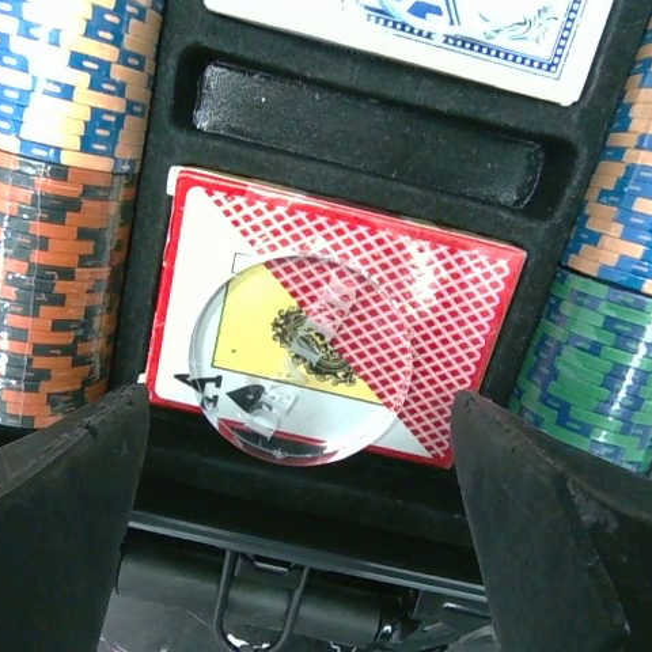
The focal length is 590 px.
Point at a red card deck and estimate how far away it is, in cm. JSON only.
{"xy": [447, 313], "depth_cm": 15.4}
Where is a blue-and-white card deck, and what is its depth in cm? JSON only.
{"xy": [420, 34], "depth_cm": 13.5}
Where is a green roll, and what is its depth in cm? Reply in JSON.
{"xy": [610, 381], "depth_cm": 13.9}
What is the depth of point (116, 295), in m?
0.153
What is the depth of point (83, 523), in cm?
10.8
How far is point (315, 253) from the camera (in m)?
0.150
